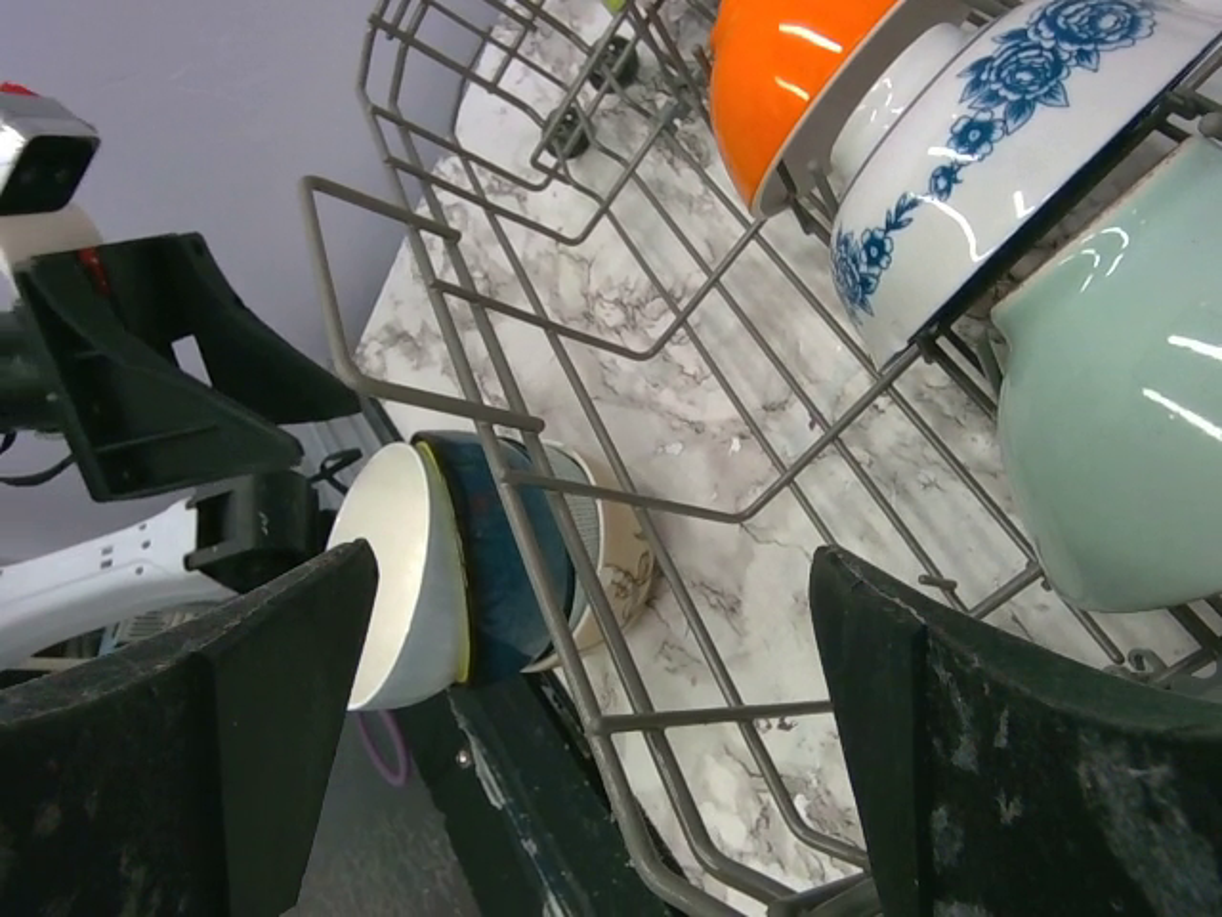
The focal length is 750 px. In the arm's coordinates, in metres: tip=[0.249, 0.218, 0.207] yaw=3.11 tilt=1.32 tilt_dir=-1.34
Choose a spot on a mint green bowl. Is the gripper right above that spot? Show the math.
Mint green bowl: at (1110, 421)
Where the gripper would land: (978, 633)
Gap right in the image ≈ 0.080 m
Gap up in the image ≈ 0.025 m
Image right, in the arm's axes = (cos(yaw), sin(yaw)) = (cos(3.11), sin(3.11)) = (-1.000, 0.032)
Image up, in the arm's axes = (-sin(yaw), cos(yaw)) = (-0.032, -1.000)
Move = gap right * image right + gap up * image up = 0.080 * (-1.000, 0.032) + 0.025 * (-0.032, -1.000) = (-0.081, -0.022) m
Target = tip + move = (0.249, 0.218) + (-0.081, -0.022) = (0.168, 0.196) m
Length of the move = sqrt((-0.081)^2 + (-0.022)^2) = 0.084 m
Lined up (within 0.02 m)? 0.084 >= 0.02, so no
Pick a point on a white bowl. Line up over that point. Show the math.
White bowl: at (1051, 81)
Where the gripper would land: (978, 633)
Gap right in the image ≈ 0.087 m
Gap up in the image ≈ 0.103 m
Image right, in the arm's axes = (cos(yaw), sin(yaw)) = (cos(3.11), sin(3.11)) = (-1.000, 0.032)
Image up, in the arm's axes = (-sin(yaw), cos(yaw)) = (-0.032, -1.000)
Move = gap right * image right + gap up * image up = 0.087 * (-1.000, 0.032) + 0.103 * (-0.032, -1.000) = (-0.090, -0.100) m
Target = tip + move = (0.249, 0.218) + (-0.090, -0.100) = (0.159, 0.118) m
Length of the move = sqrt((-0.090)^2 + (-0.100)^2) = 0.135 m
Lined up before moving (within 0.02 m)? 0.135 >= 0.02, so no
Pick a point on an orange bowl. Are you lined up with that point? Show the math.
Orange bowl: at (778, 48)
Where the gripper would land: (978, 633)
Gap right in the image ≈ 0.020 m (measured in the arm's xy plane; from this camera angle, the point appears left of the landing spot)
Gap up in the image ≈ 0.168 m
Image right, in the arm's axes = (cos(yaw), sin(yaw)) = (cos(3.11), sin(3.11)) = (-1.000, 0.032)
Image up, in the arm's axes = (-sin(yaw), cos(yaw)) = (-0.032, -1.000)
Move = gap right * image right + gap up * image up = 0.020 * (-1.000, 0.032) + 0.168 * (-0.032, -1.000) = (-0.025, -0.167) m
Target = tip + move = (0.249, 0.218) + (-0.025, -0.167) = (0.224, 0.051) m
Length of the move = sqrt((-0.025)^2 + (-0.167)^2) = 0.169 m
Lined up (within 0.02 m)? 0.169 >= 0.02, so no
